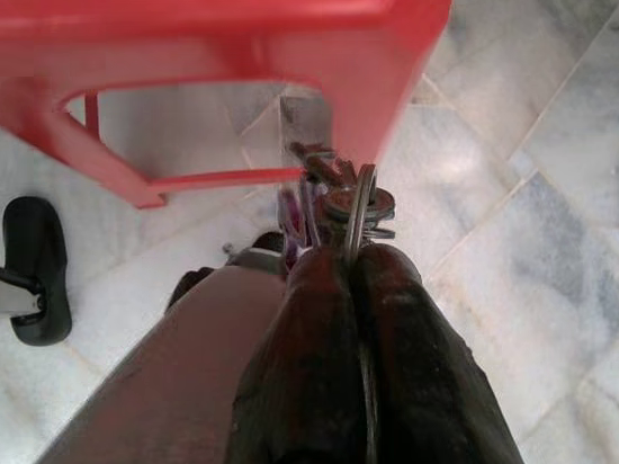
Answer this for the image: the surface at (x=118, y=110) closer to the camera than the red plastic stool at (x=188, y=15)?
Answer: nope
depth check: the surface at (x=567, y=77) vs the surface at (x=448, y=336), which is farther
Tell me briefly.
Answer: My answer is the surface at (x=567, y=77).
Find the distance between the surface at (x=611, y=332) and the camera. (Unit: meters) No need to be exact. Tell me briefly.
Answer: About 0.66 m from the camera.
